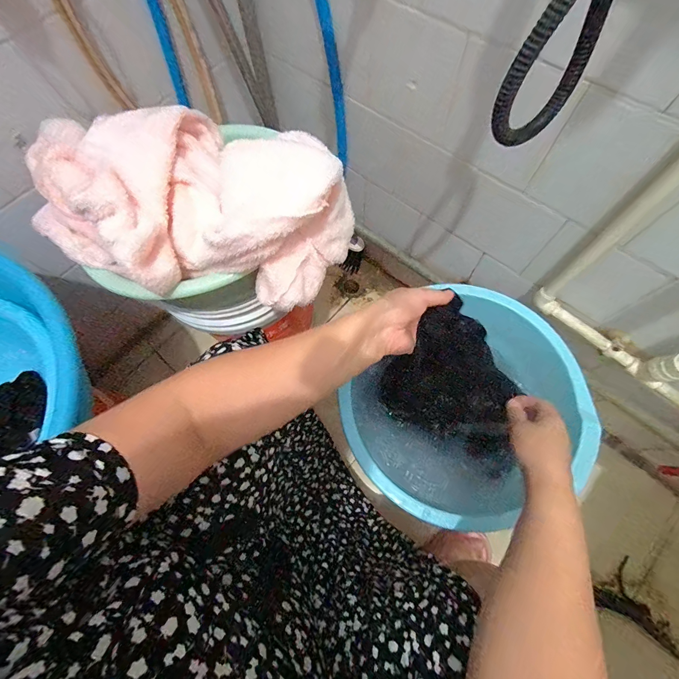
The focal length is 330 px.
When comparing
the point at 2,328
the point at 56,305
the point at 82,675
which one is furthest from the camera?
the point at 56,305

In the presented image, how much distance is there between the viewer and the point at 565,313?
1.843 feet

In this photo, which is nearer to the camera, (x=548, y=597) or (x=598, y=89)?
(x=548, y=597)

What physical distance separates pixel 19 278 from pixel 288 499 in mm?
565

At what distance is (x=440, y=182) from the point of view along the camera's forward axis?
1.912 feet

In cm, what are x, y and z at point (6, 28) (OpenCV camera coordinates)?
(-42.4, -39.6, 41.4)

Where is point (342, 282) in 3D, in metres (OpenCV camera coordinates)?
(0.008, -0.174, 0.992)

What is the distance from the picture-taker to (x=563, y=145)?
0.41 meters

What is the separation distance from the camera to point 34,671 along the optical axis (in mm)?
151

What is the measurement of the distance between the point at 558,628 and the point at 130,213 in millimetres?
545

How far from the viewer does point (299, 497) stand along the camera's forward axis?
19.99 inches

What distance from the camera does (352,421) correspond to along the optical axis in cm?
47.7

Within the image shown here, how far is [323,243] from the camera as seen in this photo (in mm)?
410

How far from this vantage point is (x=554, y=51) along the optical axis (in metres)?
0.27

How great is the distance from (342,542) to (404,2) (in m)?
0.76

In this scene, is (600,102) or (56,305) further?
(56,305)

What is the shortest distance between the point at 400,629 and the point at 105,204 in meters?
0.54

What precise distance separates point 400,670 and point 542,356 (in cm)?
43.5

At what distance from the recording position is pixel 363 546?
0.52 metres

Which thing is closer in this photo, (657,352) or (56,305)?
(657,352)

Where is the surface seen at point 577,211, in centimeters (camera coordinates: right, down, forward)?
(32.9, -17.7, 45.1)

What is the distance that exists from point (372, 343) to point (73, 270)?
67.4 centimetres

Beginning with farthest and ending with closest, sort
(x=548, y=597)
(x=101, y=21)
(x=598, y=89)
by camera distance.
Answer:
1. (x=101, y=21)
2. (x=598, y=89)
3. (x=548, y=597)
